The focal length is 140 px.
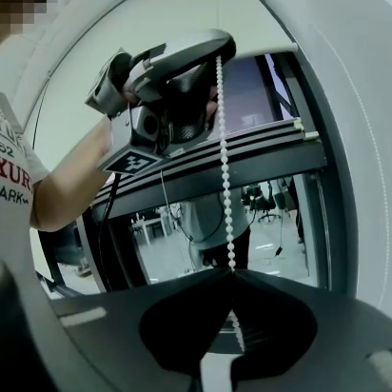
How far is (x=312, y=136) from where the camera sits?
0.796ft

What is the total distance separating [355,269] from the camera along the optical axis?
177mm

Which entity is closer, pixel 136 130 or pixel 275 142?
pixel 136 130

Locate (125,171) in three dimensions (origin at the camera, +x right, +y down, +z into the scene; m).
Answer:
(-0.086, -0.029, 0.175)

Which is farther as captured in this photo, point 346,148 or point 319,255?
point 319,255

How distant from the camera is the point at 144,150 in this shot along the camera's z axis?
145 mm

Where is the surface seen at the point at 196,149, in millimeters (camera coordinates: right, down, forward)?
(-1, -122, 369)

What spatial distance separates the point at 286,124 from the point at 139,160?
319 mm

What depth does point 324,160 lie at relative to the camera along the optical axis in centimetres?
24.4

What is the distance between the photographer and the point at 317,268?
37.1 centimetres

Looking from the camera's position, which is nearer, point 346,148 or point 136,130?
point 136,130

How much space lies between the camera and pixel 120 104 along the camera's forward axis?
0.133 metres

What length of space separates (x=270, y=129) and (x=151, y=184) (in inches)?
13.98

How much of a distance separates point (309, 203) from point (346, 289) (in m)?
0.292

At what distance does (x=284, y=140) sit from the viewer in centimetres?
27.2

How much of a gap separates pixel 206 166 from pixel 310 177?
32.4 centimetres

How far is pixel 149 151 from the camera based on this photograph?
14.9 cm
